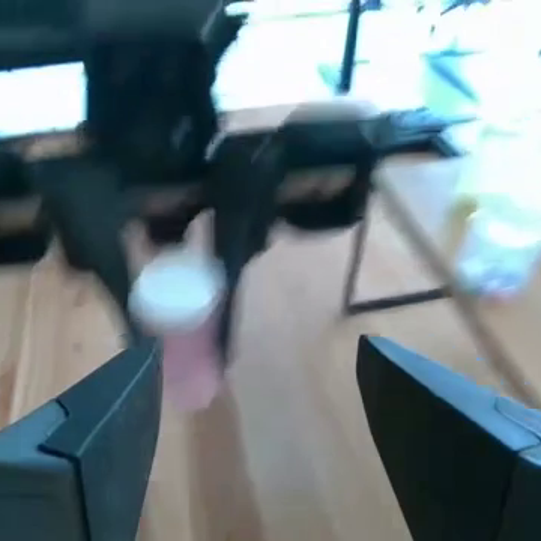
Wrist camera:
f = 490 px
gripper has to go left to reach the pink bottle at (179,284)?
=> Yes
Give me the depth of the pink bottle at (179,284). [centimeters] No need to be exact. Number only.
=> 15
